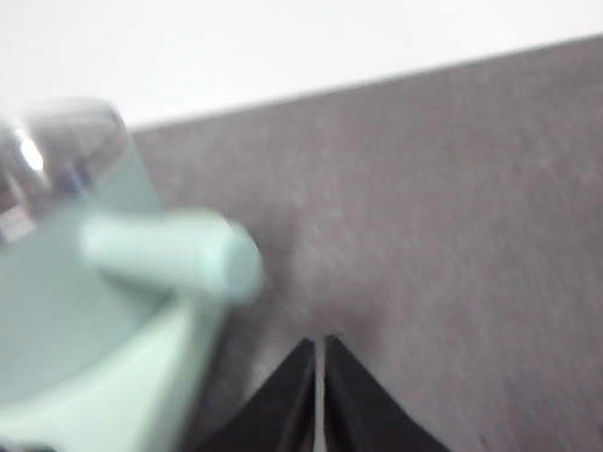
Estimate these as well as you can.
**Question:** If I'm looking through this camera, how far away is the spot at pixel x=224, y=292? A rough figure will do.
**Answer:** ~21cm.

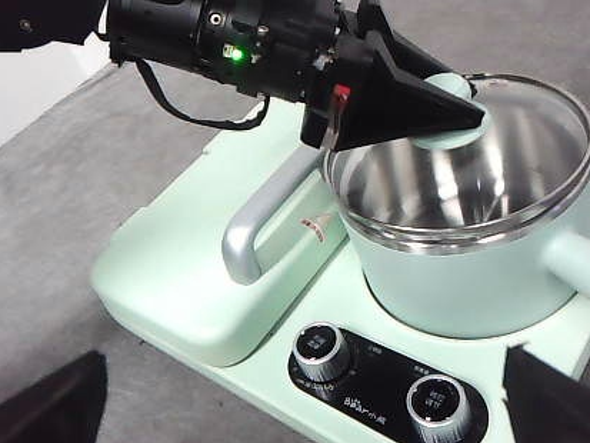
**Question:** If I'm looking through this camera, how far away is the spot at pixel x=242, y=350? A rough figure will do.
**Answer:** ~43cm.

